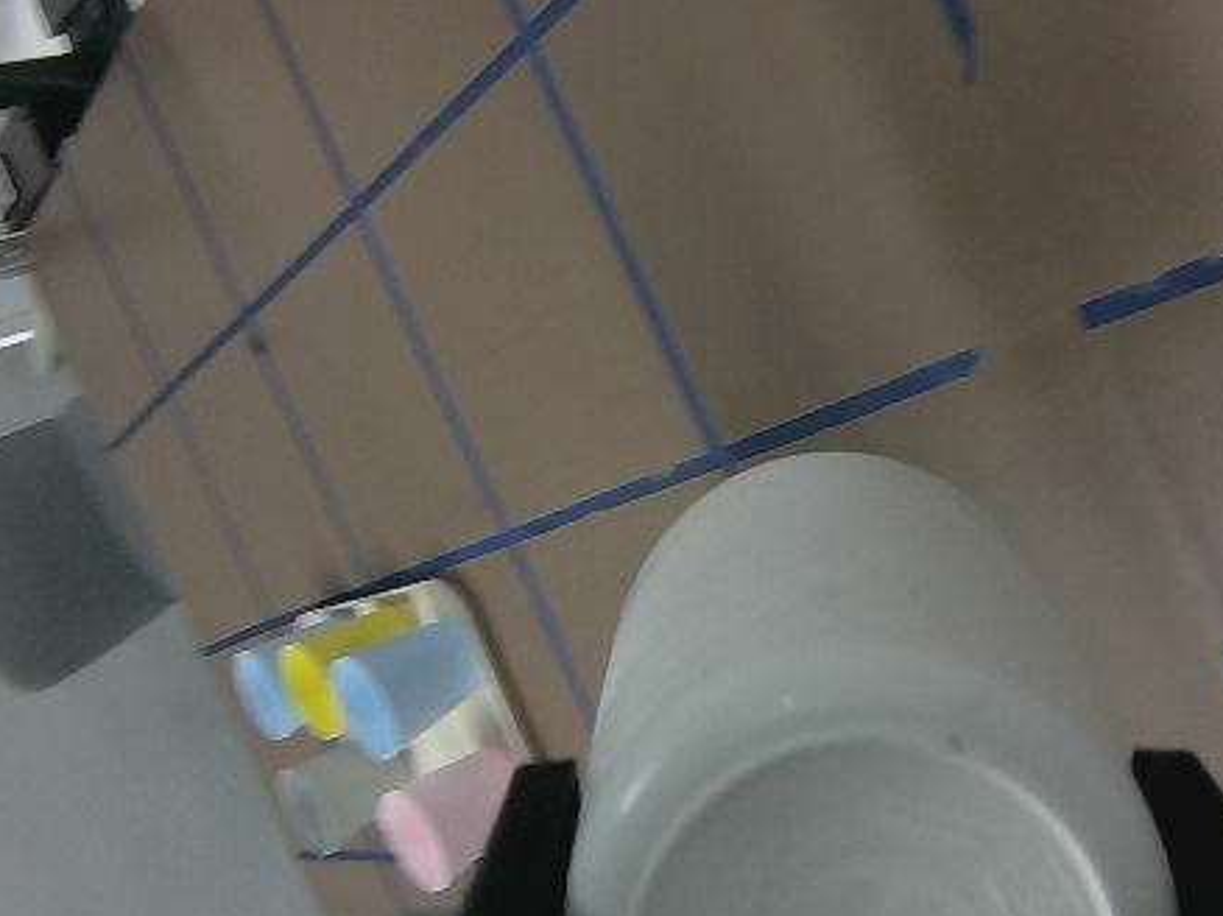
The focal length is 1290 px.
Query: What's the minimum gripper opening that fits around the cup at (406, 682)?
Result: About 6.6 cm
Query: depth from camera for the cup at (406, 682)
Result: About 87.1 cm
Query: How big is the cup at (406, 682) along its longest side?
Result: About 9.8 cm
